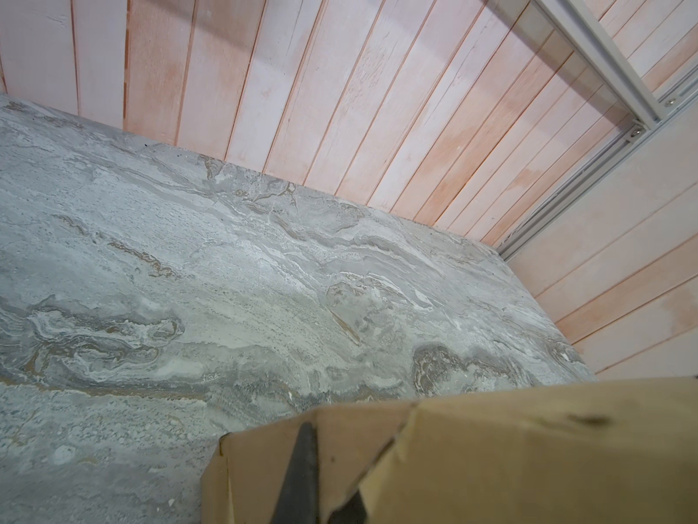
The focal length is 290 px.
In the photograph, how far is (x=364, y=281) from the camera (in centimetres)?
43.6

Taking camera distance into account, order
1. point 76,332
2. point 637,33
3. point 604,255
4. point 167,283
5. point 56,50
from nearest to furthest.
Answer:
point 76,332, point 167,283, point 56,50, point 637,33, point 604,255

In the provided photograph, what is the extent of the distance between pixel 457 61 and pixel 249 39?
1.060 ft

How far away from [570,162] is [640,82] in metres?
0.189

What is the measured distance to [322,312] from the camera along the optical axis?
35.1 cm

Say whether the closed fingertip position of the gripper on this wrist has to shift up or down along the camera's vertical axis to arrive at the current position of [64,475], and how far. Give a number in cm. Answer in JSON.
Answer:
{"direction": "down", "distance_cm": 6.5}

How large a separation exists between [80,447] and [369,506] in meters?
0.210

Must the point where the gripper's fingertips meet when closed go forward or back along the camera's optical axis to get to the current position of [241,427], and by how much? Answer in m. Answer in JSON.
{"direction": "forward", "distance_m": 0.131}

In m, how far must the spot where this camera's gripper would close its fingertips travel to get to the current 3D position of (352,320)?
0.280

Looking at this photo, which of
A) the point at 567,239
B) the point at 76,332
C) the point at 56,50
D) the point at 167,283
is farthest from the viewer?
the point at 567,239

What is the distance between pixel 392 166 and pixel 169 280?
44.4cm

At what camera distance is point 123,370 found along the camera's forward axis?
0.665 ft

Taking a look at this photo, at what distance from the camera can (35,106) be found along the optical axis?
320 mm

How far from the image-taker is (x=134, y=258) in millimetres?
264

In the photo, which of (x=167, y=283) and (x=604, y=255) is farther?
(x=604, y=255)

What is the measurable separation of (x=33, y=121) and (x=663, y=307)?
3.470 feet

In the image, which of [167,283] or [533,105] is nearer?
[167,283]

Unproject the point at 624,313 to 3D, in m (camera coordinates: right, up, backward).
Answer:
(0.576, -0.103, -0.687)

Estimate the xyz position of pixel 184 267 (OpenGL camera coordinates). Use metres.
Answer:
(-0.172, -0.006, -0.288)

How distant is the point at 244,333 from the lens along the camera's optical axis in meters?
0.277

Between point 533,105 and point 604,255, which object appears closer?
point 533,105

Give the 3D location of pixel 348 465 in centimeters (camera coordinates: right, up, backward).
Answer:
(0.0, -4.6, -7.1)

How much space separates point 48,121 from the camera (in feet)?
1.036

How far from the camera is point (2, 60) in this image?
11.67 inches

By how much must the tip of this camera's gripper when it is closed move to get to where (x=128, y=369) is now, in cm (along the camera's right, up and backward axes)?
(-15.7, -2.3, -11.3)

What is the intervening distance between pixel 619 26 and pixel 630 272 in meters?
0.435

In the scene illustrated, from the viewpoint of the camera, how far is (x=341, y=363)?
318mm
